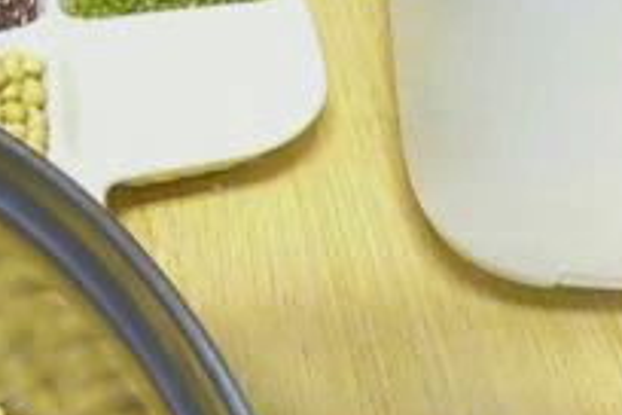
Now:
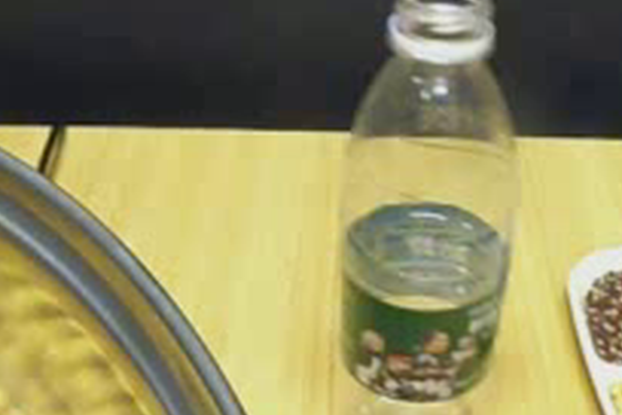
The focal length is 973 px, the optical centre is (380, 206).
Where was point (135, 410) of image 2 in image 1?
moved
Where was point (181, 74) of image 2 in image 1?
out of view
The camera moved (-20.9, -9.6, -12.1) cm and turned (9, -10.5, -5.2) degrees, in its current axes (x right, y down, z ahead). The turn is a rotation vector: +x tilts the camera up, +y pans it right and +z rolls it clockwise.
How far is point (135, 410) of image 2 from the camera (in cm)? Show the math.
Same point in image 1: it moved, so can't triangulate
Depth: about 15.7 cm
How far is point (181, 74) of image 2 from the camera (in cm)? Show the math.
Same point in image 1: out of view, so can't triangulate
Depth: about 62.1 cm
